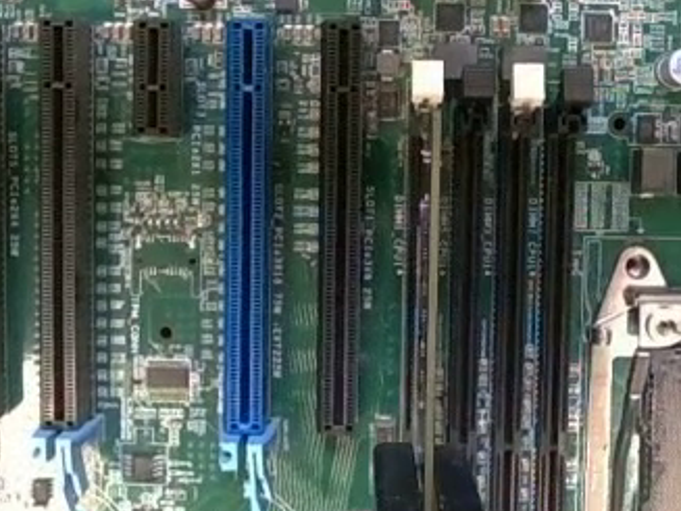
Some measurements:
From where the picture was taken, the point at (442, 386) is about nineteen centimetres away.
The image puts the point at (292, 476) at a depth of nineteen centimetres.
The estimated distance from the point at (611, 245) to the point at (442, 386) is five centimetres.
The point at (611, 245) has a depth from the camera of nineteen centimetres.
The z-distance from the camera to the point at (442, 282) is nineteen centimetres.
